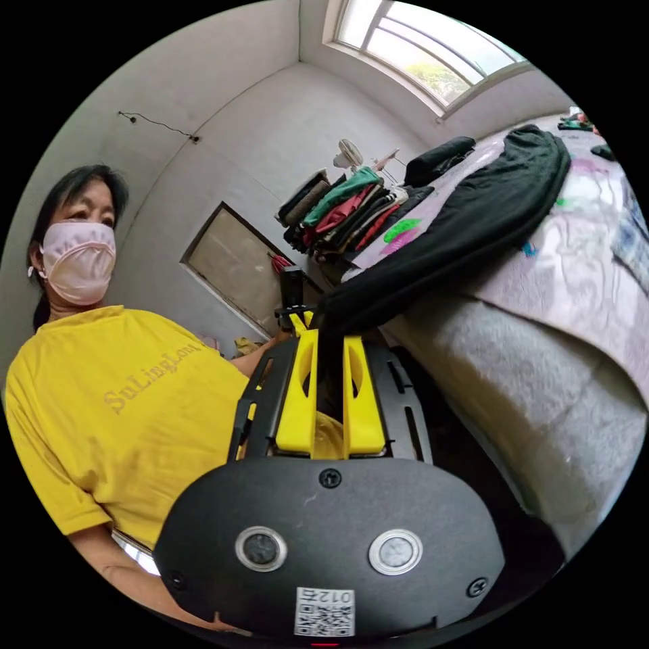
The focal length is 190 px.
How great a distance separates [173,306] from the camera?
2.353 meters

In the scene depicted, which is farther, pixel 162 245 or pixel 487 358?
pixel 162 245

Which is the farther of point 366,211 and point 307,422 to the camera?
point 366,211

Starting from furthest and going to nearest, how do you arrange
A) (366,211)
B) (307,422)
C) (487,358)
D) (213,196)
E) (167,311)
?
1. (167,311)
2. (213,196)
3. (366,211)
4. (487,358)
5. (307,422)

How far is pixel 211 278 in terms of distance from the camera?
7.776ft

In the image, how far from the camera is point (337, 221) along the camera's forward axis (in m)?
0.805

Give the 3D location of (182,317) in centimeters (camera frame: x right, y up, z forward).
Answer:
(-217.7, 20.5, 243.8)

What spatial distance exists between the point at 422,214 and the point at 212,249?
2.603m

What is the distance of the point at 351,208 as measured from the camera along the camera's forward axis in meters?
0.790

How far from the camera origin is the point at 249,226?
7.032 ft

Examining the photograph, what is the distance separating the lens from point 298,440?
60mm

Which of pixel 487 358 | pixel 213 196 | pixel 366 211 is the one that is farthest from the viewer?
pixel 213 196

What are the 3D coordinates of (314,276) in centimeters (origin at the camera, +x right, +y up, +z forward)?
(-12.2, 70.4, 239.1)

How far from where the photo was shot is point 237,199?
193.3 cm

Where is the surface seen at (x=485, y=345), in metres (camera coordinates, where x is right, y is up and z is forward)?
(0.156, -0.014, 0.144)

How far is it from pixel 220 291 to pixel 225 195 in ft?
4.323

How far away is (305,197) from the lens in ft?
3.724

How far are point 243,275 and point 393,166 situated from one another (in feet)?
7.723

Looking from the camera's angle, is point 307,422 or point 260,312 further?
point 260,312

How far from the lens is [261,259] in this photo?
236.6 centimetres

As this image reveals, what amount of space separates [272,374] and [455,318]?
0.212m

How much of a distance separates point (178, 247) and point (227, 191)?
1.011m

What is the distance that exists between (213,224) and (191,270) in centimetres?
73.1
